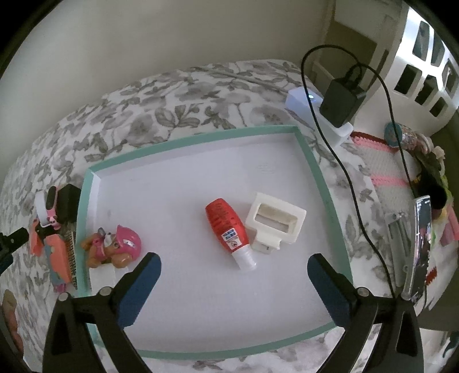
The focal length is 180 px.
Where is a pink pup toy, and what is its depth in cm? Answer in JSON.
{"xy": [114, 246], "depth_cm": 13.9}
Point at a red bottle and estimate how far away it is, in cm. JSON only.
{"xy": [227, 226], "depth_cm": 16.1}
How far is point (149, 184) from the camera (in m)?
0.200
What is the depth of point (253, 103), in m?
0.254
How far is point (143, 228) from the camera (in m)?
0.181
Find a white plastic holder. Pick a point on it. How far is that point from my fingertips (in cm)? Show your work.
Where the fingertips would meet: at (234, 250), depth ≈ 12.9 cm
White plastic holder: at (275, 221), depth ≈ 16.0 cm
Forward = object depth - fingertip depth = 16.0 - 12.9 = 3.1 cm
Right of the fingertips ≈ 3.8 cm
Down from the fingertips ≈ -1.8 cm
Total distance = √(forward² + right² + down²) = √(3.1² + 3.8² + (-1.8)²) = 5.2 cm
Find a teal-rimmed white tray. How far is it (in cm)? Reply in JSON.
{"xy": [201, 137], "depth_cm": 19.5}
